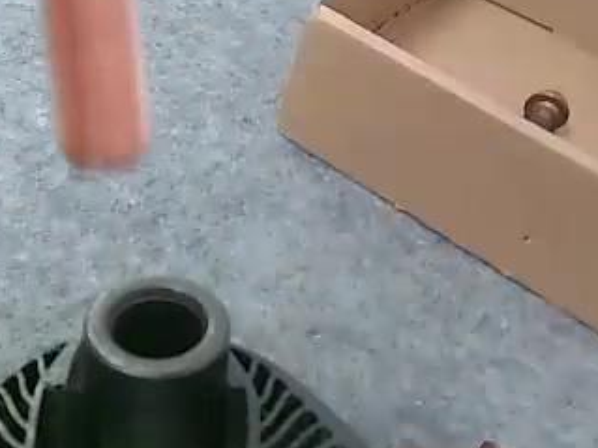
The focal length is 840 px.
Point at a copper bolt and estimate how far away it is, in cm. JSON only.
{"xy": [546, 109], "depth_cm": 39.7}
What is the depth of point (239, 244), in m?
0.34
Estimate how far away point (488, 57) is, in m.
0.45
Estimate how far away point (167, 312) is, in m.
0.12
